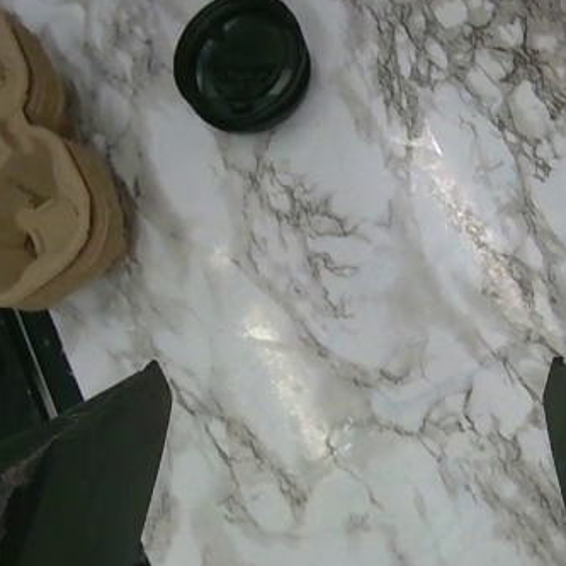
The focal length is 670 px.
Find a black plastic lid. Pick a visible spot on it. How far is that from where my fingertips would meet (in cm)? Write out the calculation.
Where the fingertips would meet: at (354, 386), depth ≈ 14.9 cm
Black plastic lid: at (243, 56), depth ≈ 45.6 cm
Ahead = object depth − fingertip depth = 45.6 − 14.9 = 30.7 cm
Right of the fingertips ≈ -8.9 cm
Down from the fingertips ≈ -18.5 cm
Straight-line distance = √(ahead² + right² + down²) = √(30.7² + (-8.9)² + (-18.5)²) = 36.9 cm
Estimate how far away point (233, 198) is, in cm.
47.2
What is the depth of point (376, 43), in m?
0.467
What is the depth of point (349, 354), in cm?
43.8
